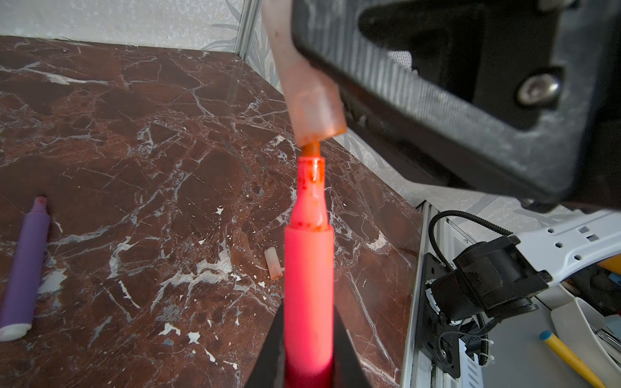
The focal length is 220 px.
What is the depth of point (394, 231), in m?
0.47
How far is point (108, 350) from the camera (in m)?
0.17
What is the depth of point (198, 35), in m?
0.58
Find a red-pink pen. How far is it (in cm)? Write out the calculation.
Position in the image: (308, 285)
Edges: (284, 264), (334, 264)
Apparent size = 334 - 284 = 50 px
Physical size: about 1.4 cm
Depth = focal length * physical size / apparent size = 220 * 1.4 / 50 = 6.2 cm
